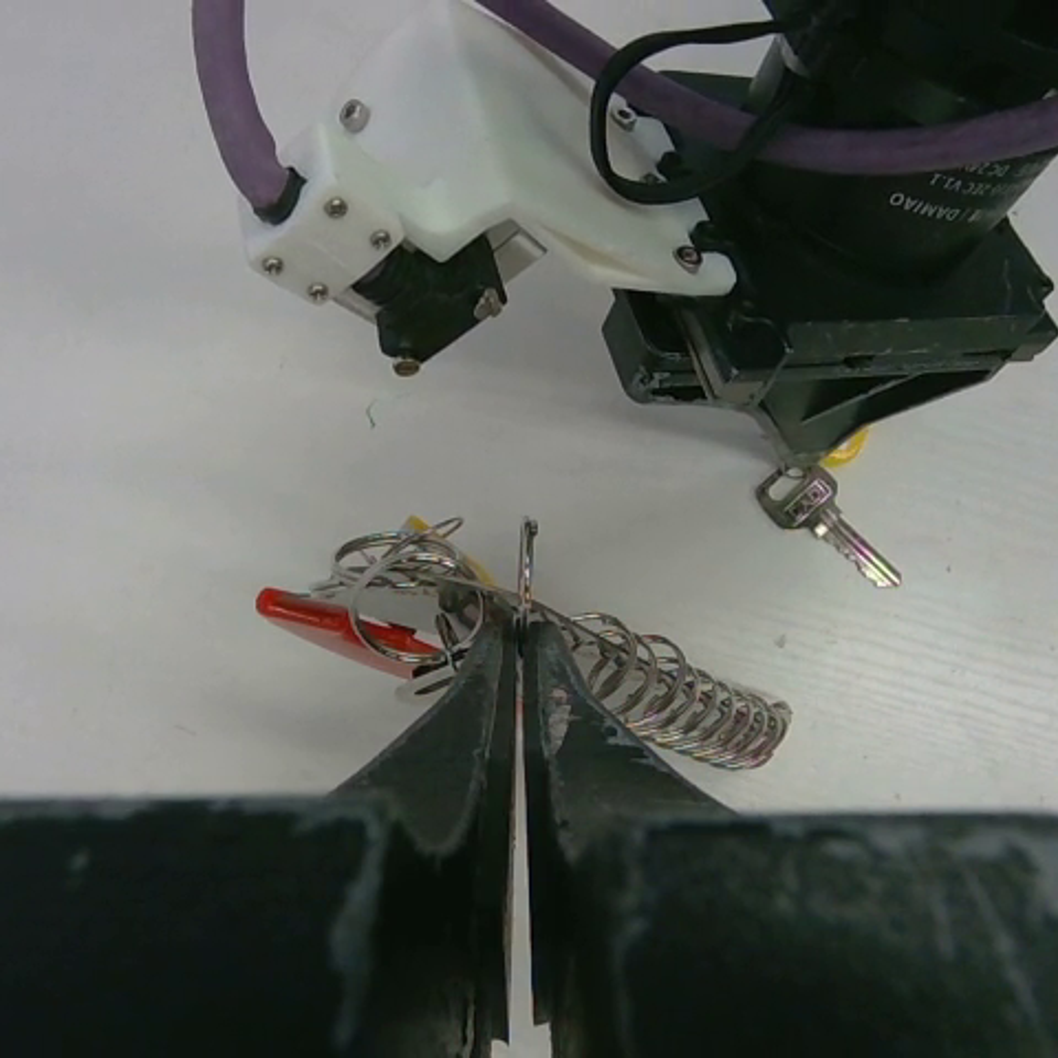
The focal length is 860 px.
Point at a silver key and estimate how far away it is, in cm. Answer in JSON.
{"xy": [796, 497], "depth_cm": 27.8}
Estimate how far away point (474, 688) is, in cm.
10.8
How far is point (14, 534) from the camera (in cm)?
30.5
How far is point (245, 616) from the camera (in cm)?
28.8
